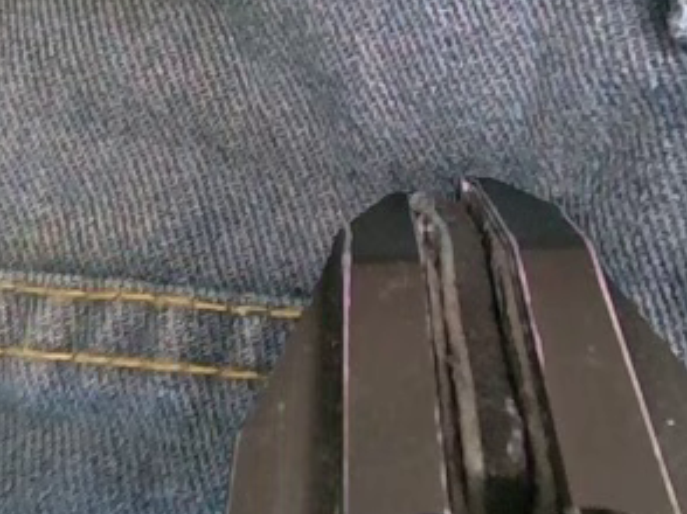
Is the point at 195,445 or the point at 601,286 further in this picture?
the point at 195,445

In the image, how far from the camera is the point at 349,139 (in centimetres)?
10.0

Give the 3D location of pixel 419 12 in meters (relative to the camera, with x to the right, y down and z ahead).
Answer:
(0.008, -0.026, 0.095)

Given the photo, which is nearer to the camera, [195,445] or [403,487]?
[403,487]

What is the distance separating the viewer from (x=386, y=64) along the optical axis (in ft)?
0.316

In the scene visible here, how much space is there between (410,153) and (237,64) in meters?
0.022

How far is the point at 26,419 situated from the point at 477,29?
0.064 metres

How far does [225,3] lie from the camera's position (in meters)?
0.101

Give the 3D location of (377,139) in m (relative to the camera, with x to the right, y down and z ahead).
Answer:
(0.004, -0.013, 0.099)

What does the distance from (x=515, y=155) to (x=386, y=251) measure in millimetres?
26

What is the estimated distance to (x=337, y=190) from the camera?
101mm

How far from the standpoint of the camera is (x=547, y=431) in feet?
0.209

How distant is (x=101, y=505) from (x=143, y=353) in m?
0.017

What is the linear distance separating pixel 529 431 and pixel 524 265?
0.047ft

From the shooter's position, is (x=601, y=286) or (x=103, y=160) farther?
(x=103, y=160)

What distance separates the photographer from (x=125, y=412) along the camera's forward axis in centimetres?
10.1

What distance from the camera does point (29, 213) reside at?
0.105 meters

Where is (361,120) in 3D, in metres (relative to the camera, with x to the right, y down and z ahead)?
(0.002, -0.015, 0.099)

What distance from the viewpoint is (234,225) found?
0.337 ft

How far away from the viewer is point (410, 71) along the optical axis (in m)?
0.096
